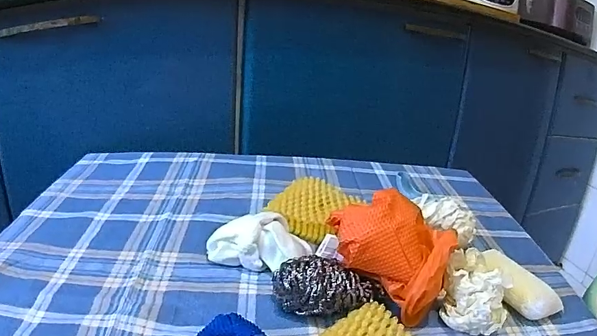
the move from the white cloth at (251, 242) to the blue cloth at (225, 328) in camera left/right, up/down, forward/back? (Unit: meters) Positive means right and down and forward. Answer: [-0.012, 0.048, -0.079]
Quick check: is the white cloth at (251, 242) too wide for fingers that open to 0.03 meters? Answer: yes
